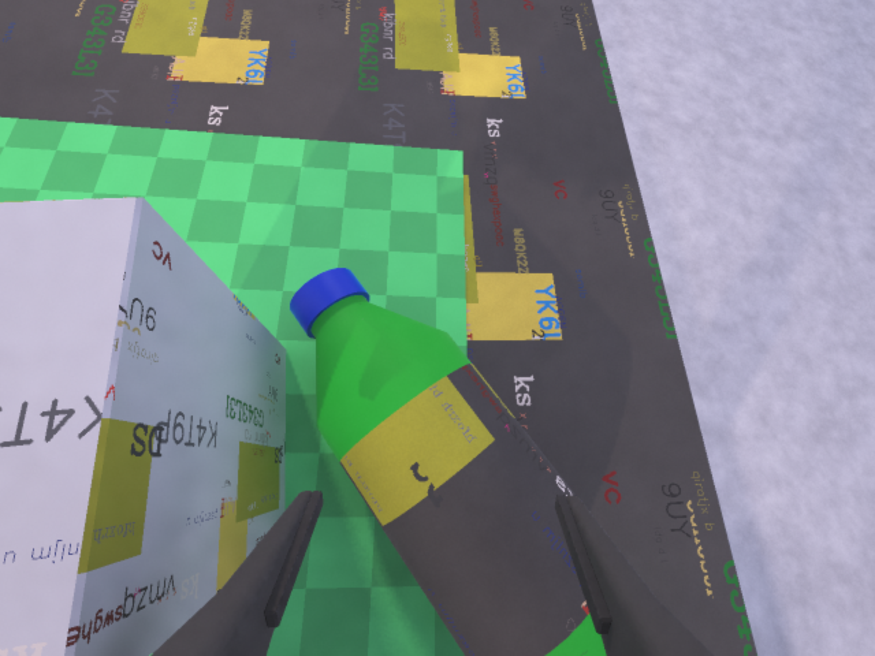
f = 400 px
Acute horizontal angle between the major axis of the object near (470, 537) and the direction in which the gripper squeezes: 52°
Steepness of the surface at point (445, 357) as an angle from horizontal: 38°
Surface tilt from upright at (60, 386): 90°
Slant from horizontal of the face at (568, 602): 5°
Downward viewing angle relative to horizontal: 70°
